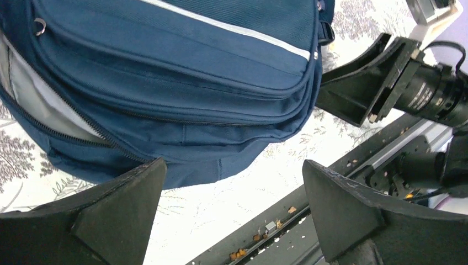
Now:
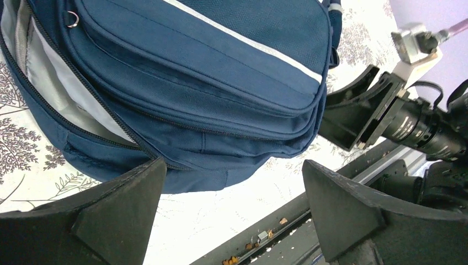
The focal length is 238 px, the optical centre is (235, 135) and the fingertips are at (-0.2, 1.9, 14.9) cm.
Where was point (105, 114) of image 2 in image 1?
[77, 116]
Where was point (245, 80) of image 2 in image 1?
[222, 66]
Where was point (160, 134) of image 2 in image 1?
[139, 131]
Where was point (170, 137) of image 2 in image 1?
[150, 132]
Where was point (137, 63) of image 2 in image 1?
[108, 62]
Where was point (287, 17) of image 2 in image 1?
out of view
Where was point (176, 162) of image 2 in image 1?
[150, 156]
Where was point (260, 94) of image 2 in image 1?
[240, 78]
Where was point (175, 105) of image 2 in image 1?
[151, 99]
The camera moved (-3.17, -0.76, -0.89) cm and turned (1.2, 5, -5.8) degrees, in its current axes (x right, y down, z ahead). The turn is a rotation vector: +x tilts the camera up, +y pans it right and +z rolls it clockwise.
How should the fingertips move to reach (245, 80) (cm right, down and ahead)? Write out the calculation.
In image 1: (222, 66)
Lens distortion: small
Corrected for the turn = (222, 66) rotated by (-1.2, -5, 5.8) degrees = (208, 69)
Parallax in x = 208 - 245 = -37 px
Pixels from centre = 208 - 235 = -27 px
Depth = (focal length * move right - pixels from centre * move ahead) / parallax = (238 * (-3.17) - (-27) * (-0.89)) / (-37) = (-754.46 - 24.03) / (-37) = -778.49 / (-37) = 21.0 cm
Right of the camera = (x - centre x) * depth / focal length = (245 - 235) * 21.0 / 238 = 0.9 cm
Down from the camera = (y - centre y) * depth / focal length = (80 - 135) * 21.0 / 238 = -4.9 cm
From the fingertips = (right, down, depth) - fingertips = (0.9, -4.9, 21.0) - (-0.2, 1.9, 14.9) = (1.1, -6.8, 6.1) cm
Would the fingertips close on that exact spot? no
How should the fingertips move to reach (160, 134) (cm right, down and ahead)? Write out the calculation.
In image 1: (139, 131)
Lens distortion: small
Corrected for the turn = (139, 131) rotated by (-1.2, -5, 5.8) degrees = (115, 125)
Parallax in x = 115 - 160 = -45 px
Pixels from centre = 115 - 235 = -120 px
Depth = (focal length * move right - pixels from centre * move ahead) / parallax = (238 * (-3.17) - (-120) * (-0.89)) / (-45) = (-754.46 - 106.8) / (-45) = -861.26 / (-45) = 19.1 cm
Right of the camera = (x - centre x) * depth / focal length = (160 - 235) * 19.1 / 238 = -6.0 cm
Down from the camera = (y - centre y) * depth / focal length = (134 - 135) * 19.1 / 238 = -0.1 cm
From the fingertips = (right, down, depth) - fingertips = (-6.0, -0.1, 19.1) - (-0.2, 1.9, 14.9) = (-5.8, -2.0, 4.2) cm
Would the fingertips close on that exact spot? no
